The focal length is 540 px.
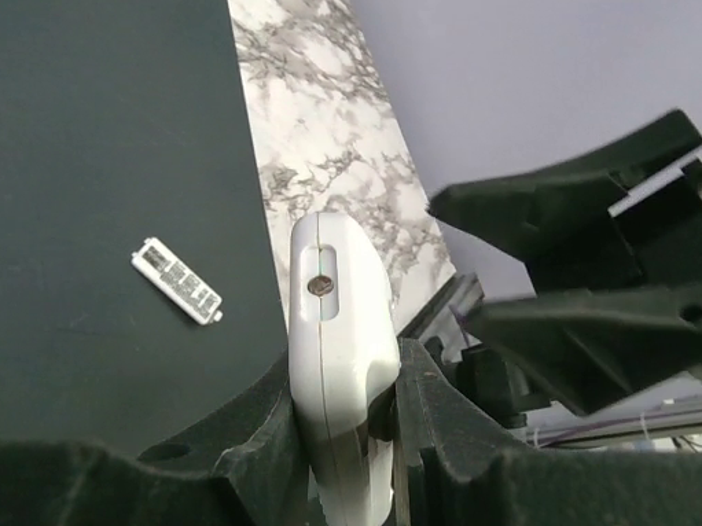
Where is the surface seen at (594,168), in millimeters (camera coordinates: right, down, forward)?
(107, -42, 232)

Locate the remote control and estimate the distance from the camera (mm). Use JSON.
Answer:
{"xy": [333, 319], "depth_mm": 99}

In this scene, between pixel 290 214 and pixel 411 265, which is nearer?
pixel 290 214

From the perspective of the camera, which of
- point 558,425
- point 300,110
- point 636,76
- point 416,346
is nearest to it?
point 416,346

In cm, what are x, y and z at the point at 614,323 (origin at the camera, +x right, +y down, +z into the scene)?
(9.6, 2.2, 19.0)

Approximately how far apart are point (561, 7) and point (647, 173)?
0.548 m

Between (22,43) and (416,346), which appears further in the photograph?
(22,43)

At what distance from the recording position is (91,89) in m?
0.318

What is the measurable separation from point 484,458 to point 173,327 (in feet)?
0.899

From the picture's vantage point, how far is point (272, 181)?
505 mm

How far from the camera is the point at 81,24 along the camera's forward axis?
1.069 ft

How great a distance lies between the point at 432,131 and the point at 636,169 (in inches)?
23.22

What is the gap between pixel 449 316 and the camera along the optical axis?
2.401 ft

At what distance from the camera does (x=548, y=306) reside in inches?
7.43

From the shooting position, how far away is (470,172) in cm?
79.3

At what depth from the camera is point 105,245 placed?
29.6cm

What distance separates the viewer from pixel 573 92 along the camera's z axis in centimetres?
70.0

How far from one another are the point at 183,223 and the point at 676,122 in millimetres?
277

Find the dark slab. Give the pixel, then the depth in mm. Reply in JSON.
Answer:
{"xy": [78, 195], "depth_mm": 292}
